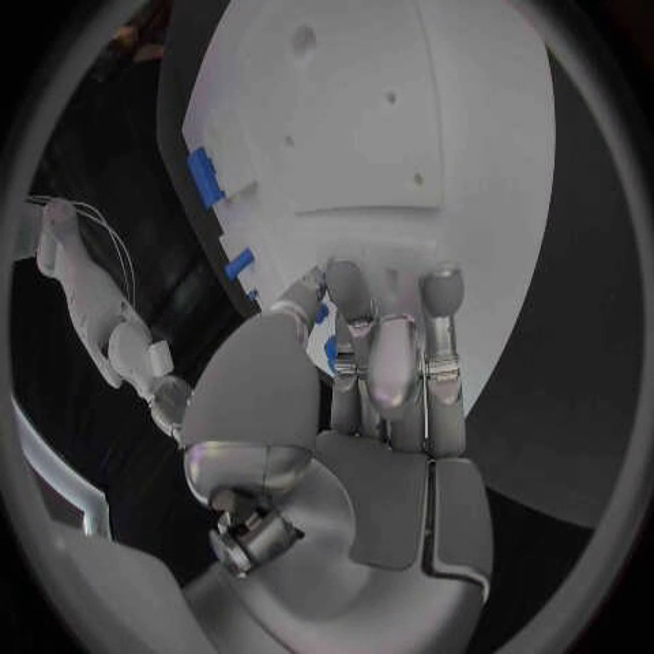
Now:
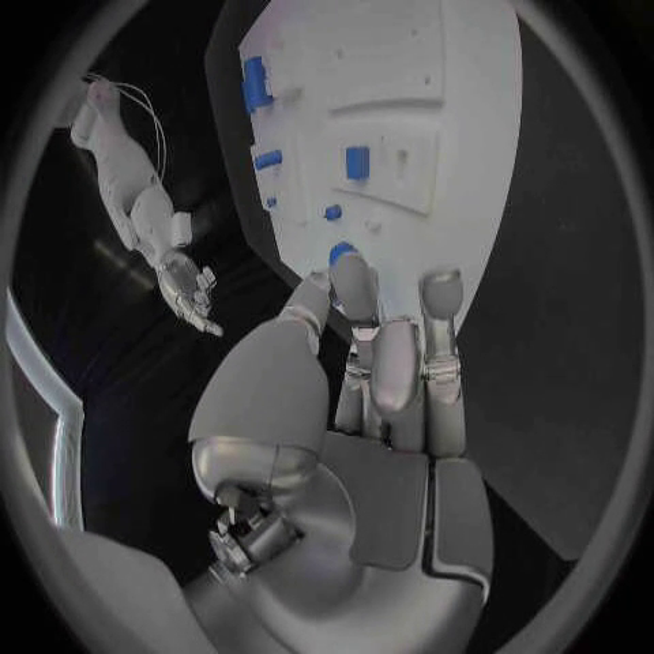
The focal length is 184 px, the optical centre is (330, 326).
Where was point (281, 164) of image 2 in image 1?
[254, 262]
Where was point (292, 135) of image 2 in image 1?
[257, 232]
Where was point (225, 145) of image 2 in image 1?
[195, 224]
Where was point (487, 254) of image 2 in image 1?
[495, 356]
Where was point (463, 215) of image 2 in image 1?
[469, 325]
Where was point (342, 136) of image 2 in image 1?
[314, 241]
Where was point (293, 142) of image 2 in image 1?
[261, 239]
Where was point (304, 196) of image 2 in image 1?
[285, 290]
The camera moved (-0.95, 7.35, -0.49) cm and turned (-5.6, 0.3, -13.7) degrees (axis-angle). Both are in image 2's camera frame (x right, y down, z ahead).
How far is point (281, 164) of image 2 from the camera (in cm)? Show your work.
Same point in image 1: (254, 262)
Lens distortion: too large to triangulate
Estimated depth: about 21.9 cm
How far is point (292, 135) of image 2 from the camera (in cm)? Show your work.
Same point in image 1: (257, 232)
Lens distortion: too large to triangulate
Estimated depth: about 18.3 cm
